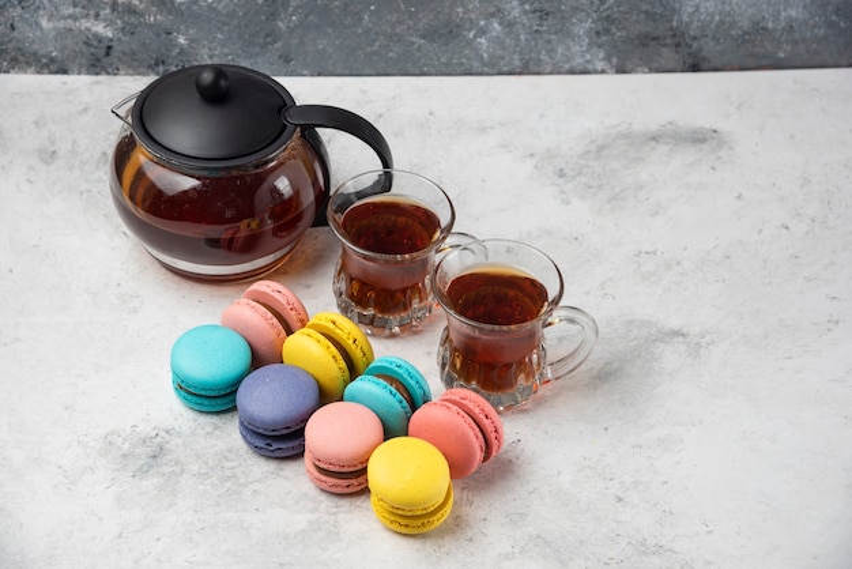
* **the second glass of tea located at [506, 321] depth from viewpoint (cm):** 107.7
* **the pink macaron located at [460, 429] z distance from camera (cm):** 100.3
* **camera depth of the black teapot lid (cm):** 108.5
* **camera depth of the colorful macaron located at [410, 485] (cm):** 97.7
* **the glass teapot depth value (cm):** 108.5
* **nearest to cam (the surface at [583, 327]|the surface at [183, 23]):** surface at [583, 327]
